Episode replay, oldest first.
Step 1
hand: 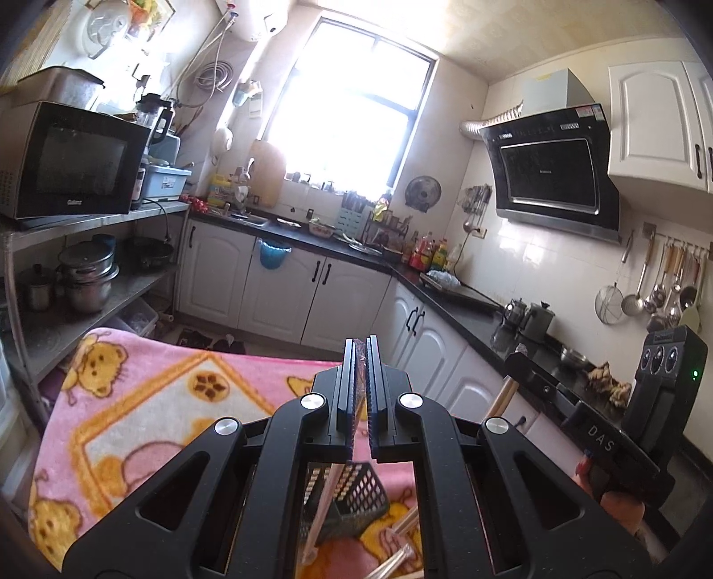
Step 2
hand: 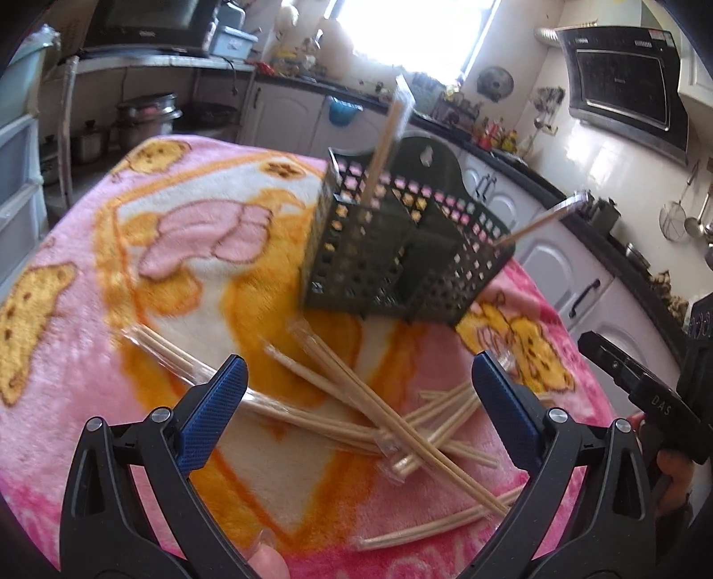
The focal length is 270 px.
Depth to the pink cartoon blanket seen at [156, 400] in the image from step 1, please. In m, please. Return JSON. {"estimate_m": 0.37}
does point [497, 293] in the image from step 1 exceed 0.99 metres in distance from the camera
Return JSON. {"estimate": true}
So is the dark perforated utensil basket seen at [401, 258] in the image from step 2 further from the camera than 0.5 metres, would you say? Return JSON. {"estimate": false}
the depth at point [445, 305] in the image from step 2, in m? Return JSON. {"estimate_m": 0.27}
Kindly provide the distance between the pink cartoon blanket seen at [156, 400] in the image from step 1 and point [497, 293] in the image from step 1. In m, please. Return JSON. {"estimate_m": 1.67}
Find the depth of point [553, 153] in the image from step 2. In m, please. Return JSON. {"estimate_m": 1.27}
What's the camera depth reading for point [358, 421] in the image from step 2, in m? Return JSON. {"estimate_m": 0.17}
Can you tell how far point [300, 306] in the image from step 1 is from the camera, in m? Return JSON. {"estimate_m": 1.60}
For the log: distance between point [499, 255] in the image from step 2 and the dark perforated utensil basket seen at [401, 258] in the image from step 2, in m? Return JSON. {"estimate_m": 0.10}
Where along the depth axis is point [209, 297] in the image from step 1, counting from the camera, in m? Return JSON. {"estimate_m": 1.47}
